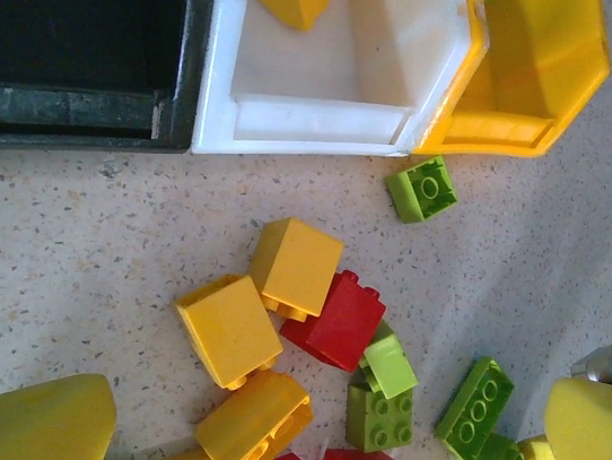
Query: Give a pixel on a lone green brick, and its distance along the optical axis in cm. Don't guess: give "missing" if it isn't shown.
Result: (422, 189), 26 cm
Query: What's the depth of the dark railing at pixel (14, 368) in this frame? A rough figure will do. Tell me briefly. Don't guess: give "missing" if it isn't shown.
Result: missing
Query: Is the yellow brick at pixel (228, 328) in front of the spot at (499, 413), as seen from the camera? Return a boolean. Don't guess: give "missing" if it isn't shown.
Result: True
